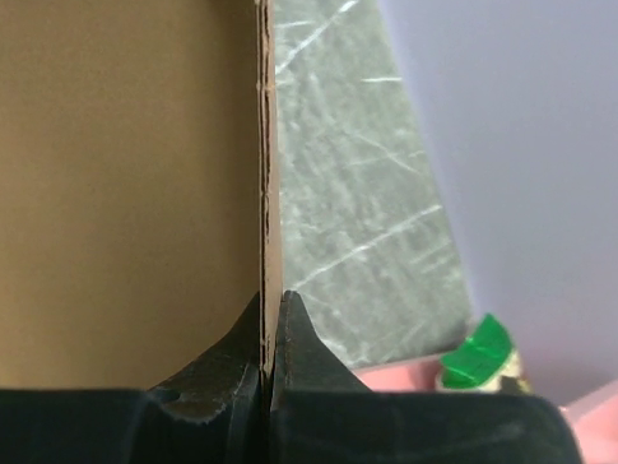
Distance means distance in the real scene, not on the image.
est. distance the spot at x=505, y=42 to the spot at x=233, y=381 = 18.4 inches
camera depth of the spot at x=342, y=388 = 3.0 inches
the spot at x=505, y=42 farther than the spot at x=233, y=381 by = 14.9 inches
distance between the spot at x=342, y=388 and the spot at x=312, y=358 = 0.6 inches
